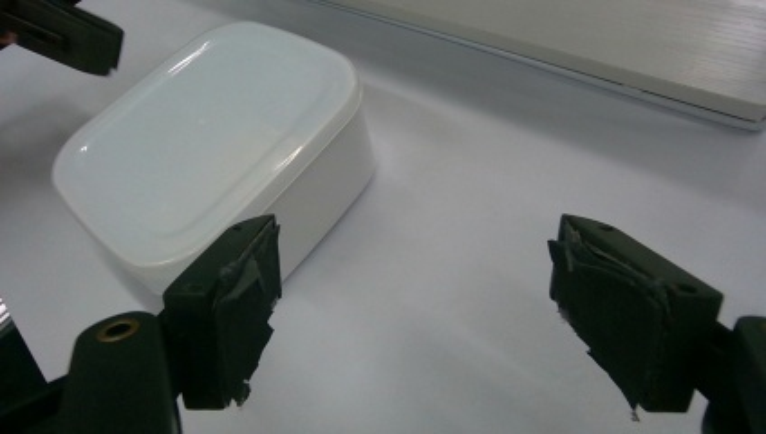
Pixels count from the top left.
- the container real width: 12 cm.
- the container distance to camera: 16 cm.
